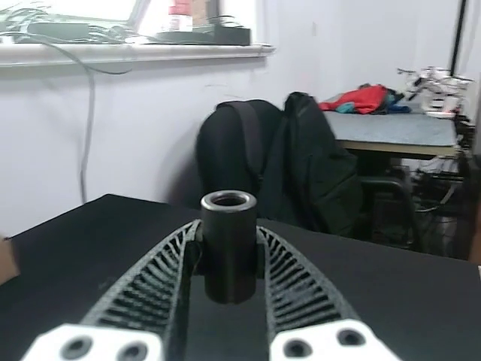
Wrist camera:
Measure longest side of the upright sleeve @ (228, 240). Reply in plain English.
Measured along its longest side, the upright sleeve @ (228, 240) is about 41 millimeters.
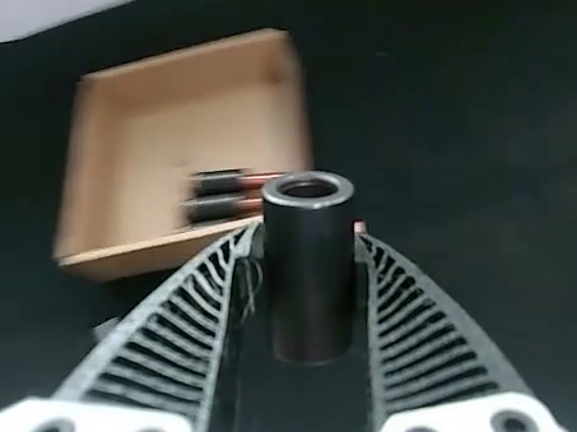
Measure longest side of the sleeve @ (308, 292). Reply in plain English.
Measured along its longest side, the sleeve @ (308, 292) is about 42 millimeters.
